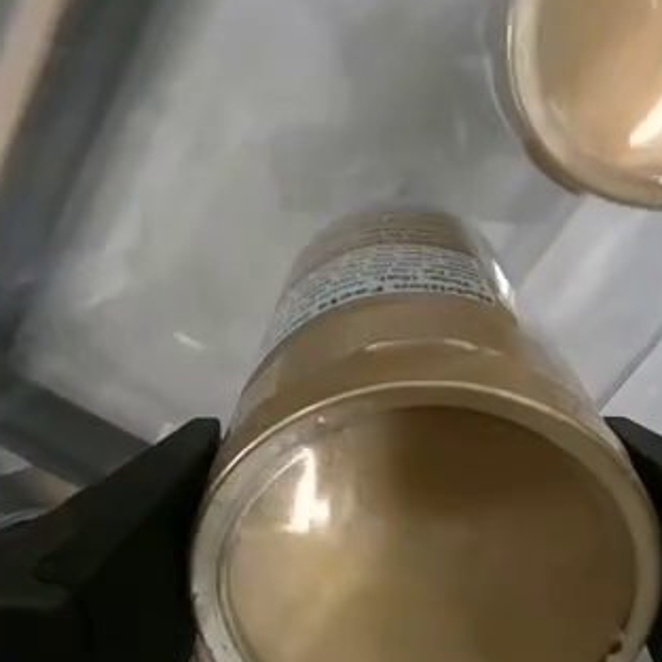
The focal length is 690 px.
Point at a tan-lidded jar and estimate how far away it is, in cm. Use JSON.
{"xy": [430, 546], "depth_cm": 9.4}
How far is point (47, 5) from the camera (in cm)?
21.4
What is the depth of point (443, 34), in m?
0.22
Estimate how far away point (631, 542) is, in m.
0.08
